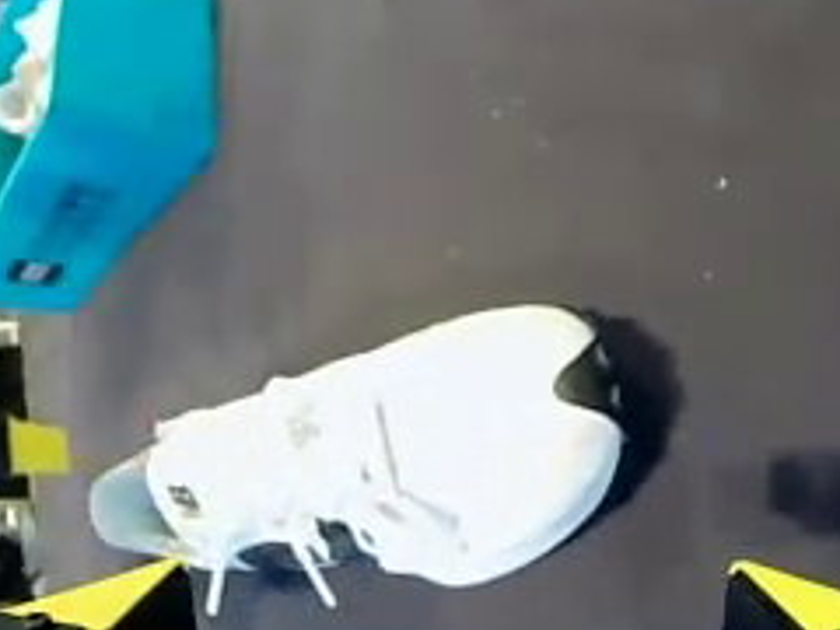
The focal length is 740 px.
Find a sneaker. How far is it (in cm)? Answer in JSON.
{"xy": [393, 442], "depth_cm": 26.6}
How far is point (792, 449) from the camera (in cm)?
23.6
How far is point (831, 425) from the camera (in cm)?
22.7
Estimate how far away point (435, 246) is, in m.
0.360
